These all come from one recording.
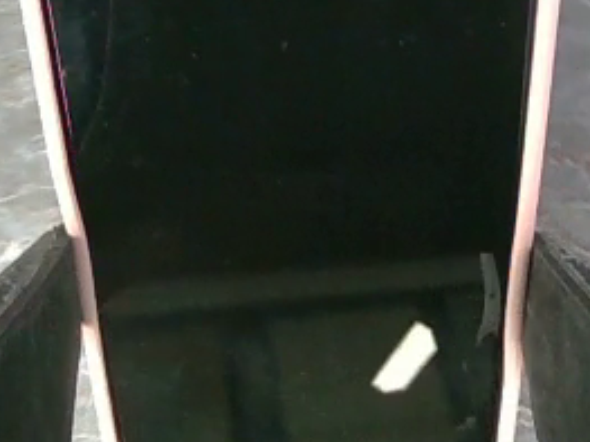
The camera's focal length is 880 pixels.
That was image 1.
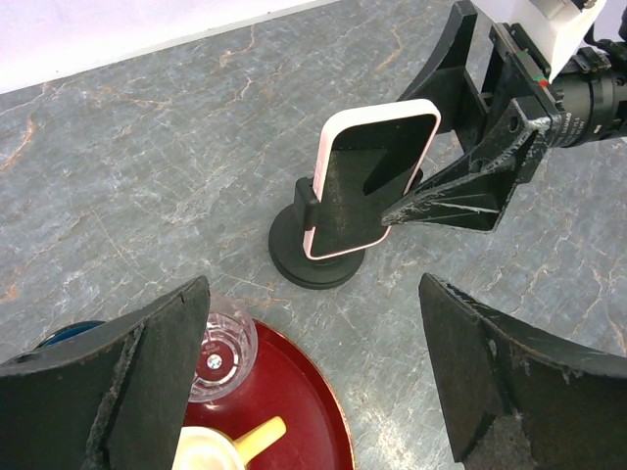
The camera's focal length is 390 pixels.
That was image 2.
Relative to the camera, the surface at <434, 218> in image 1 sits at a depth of 5 inches.
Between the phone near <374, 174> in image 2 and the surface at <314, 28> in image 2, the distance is 19 inches.
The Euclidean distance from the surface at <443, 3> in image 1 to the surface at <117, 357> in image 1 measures 3 inches.
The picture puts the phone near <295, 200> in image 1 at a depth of 5 inches.
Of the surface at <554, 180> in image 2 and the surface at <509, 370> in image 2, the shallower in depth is the surface at <509, 370> in image 2.
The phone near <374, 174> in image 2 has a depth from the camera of 10 inches.
